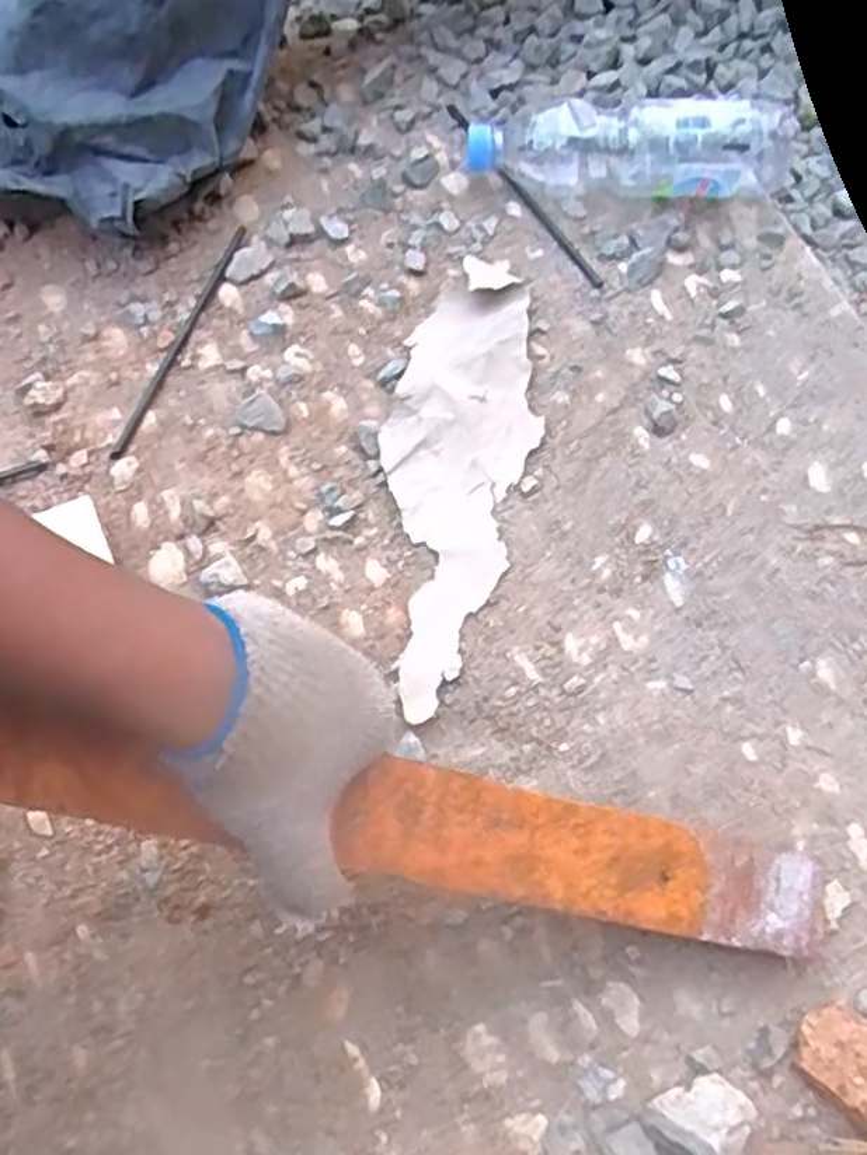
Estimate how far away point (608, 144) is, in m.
0.660
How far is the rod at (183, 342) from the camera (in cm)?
65.1
